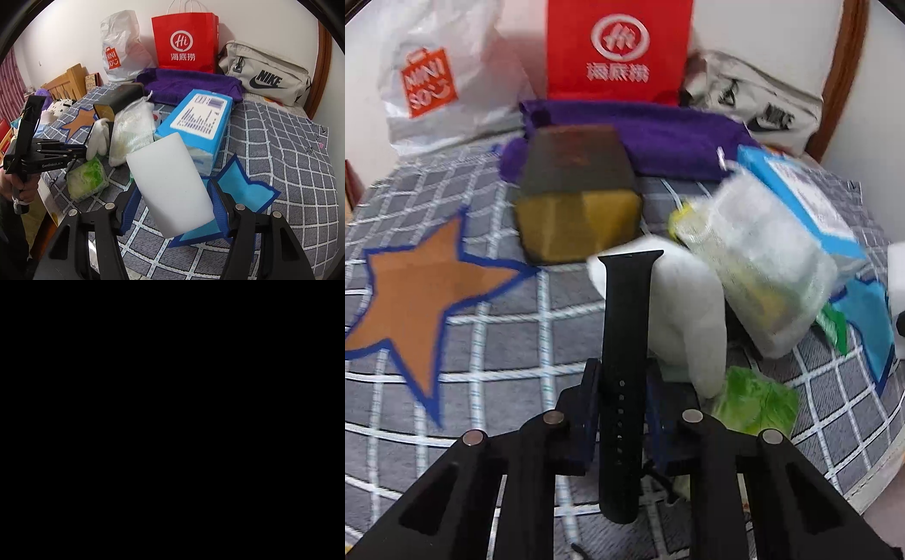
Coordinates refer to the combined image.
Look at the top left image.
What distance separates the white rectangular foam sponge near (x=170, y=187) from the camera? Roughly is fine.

The camera is 97mm from the white rectangular foam sponge near (x=170, y=187).

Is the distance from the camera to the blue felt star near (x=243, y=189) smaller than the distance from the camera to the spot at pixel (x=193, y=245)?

No

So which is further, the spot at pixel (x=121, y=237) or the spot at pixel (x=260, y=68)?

The spot at pixel (x=260, y=68) is further.

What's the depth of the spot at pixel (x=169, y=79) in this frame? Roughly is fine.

It's 460mm away.

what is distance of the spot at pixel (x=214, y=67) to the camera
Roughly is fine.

Close to 411mm.

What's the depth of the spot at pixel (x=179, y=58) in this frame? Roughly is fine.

418mm from the camera.

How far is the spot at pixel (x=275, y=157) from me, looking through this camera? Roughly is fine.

The depth is 188mm.

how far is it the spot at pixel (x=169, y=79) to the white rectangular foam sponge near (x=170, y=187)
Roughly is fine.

The distance is about 462mm.

